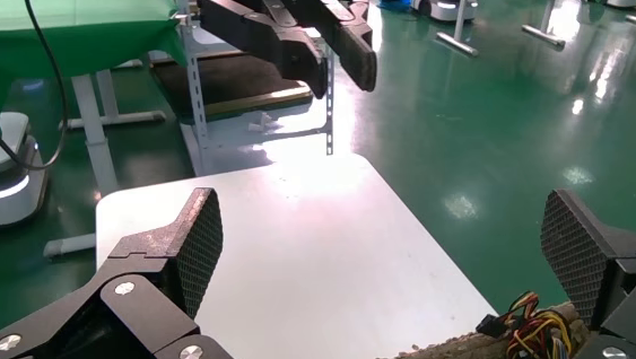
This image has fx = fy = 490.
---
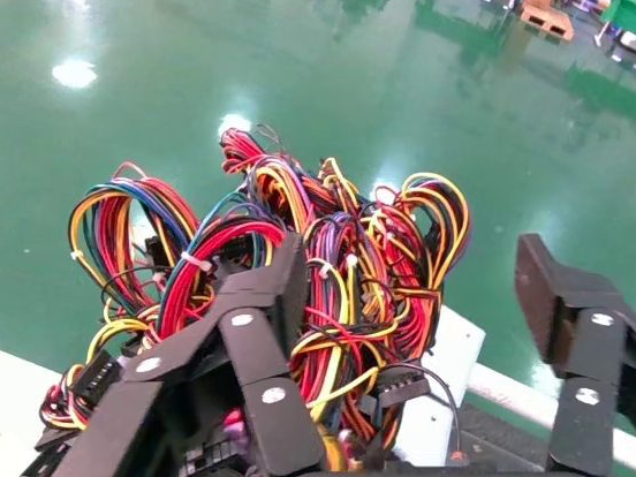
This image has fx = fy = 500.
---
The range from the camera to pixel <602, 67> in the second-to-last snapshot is 10 feet.
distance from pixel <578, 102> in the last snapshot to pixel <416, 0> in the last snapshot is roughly 5 feet
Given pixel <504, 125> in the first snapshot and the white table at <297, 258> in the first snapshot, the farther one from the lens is pixel <504, 125> in the first snapshot.
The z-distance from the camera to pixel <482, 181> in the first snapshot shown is 7 feet.
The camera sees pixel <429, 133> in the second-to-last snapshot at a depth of 8 feet.
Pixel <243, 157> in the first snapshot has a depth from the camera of 6 feet.
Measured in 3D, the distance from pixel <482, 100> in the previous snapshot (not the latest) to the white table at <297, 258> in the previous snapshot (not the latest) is 8 feet.
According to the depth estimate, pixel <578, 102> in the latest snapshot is 11 feet from the camera.
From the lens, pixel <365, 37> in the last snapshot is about 10 feet away.
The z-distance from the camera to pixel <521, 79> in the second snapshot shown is 11 feet.
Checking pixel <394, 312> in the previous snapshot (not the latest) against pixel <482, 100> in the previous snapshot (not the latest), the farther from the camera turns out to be pixel <482, 100> in the previous snapshot (not the latest).
